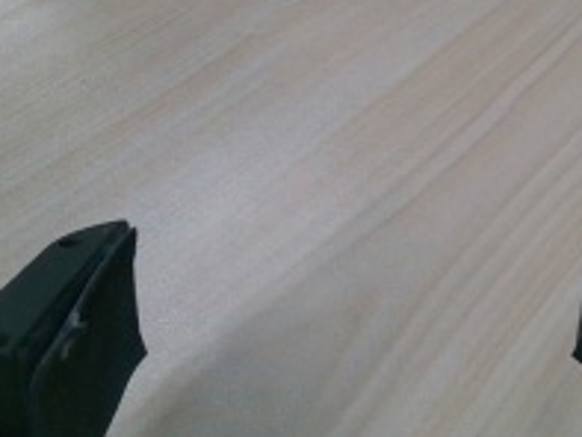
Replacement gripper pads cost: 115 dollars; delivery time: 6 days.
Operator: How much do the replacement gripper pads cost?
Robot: The replacement gripper pads cost 115 dollars.
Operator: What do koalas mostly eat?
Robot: Koalas mostly eat eucalyptus leaves.
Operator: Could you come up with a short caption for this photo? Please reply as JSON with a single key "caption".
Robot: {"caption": "Dark gripper fingers over a bare, pale wood-grain surface"}
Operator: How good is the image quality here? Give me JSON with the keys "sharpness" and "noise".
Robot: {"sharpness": "soft, with little fine detail", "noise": "visibly grainy"}
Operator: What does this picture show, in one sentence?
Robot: It shows a light wood-grain surface with nothing on it, with a black gripper finger at the lower left and a sliver of another dark part at the right edge.
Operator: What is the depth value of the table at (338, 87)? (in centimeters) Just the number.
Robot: 17.9
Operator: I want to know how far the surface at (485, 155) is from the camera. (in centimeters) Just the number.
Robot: 17.6
